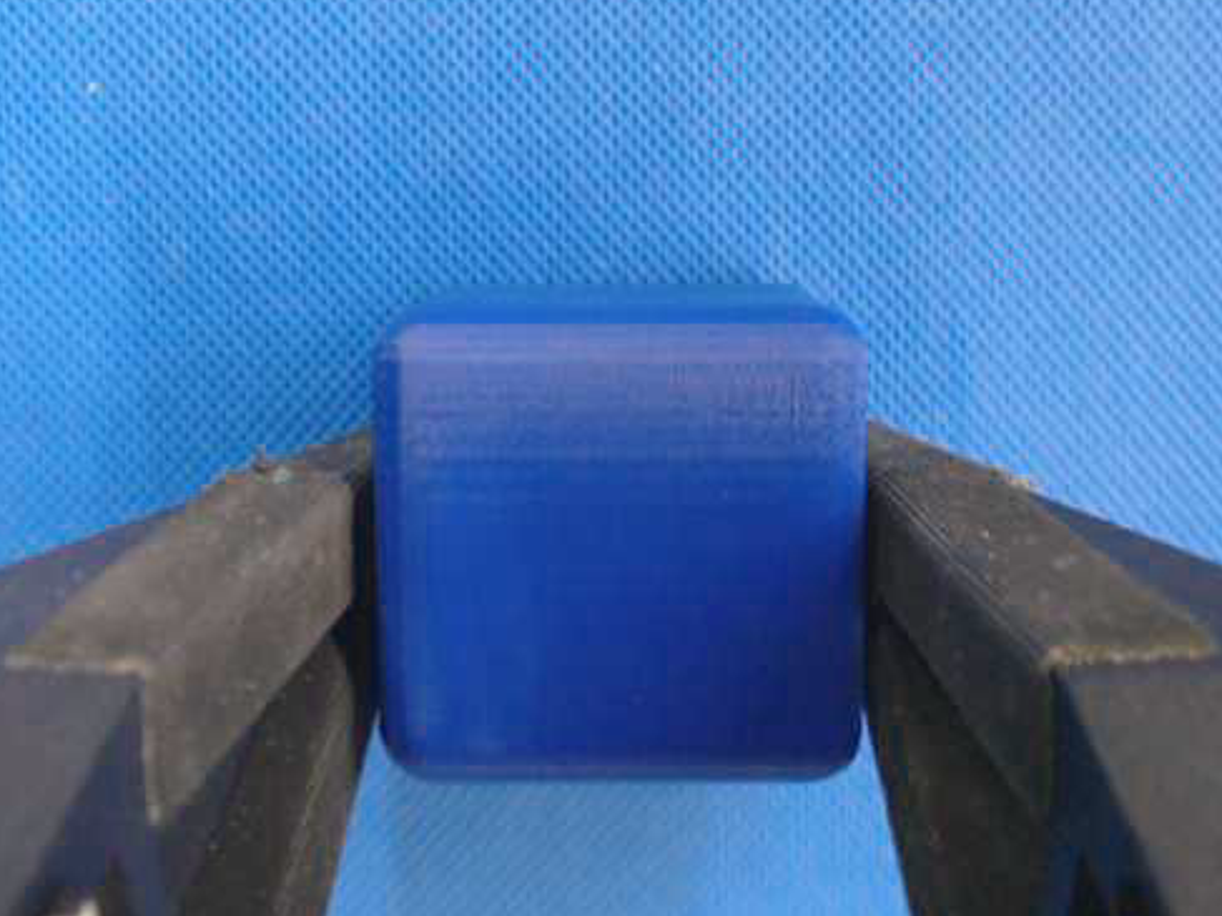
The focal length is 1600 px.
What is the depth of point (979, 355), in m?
0.17
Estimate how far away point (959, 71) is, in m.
0.17
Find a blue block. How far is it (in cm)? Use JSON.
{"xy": [623, 473], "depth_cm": 13.2}
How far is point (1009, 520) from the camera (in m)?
0.12
